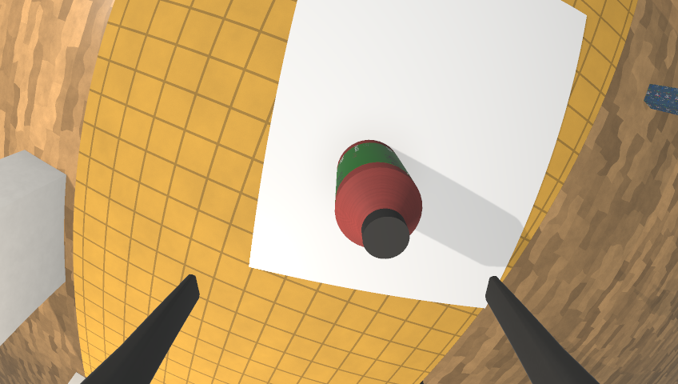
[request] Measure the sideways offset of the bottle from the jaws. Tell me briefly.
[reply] Looks like 22 millimetres to the right.
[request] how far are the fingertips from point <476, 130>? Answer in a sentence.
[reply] That's about 288 millimetres.
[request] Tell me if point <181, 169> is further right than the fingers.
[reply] nope
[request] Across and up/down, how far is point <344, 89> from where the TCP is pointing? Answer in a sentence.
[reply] Slide 1 millimetre to the right and 58 millimetres up.
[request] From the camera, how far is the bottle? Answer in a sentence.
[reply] I'd estimate 225 millimetres.
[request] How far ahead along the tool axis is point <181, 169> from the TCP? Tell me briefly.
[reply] About 253 millimetres, forward only.
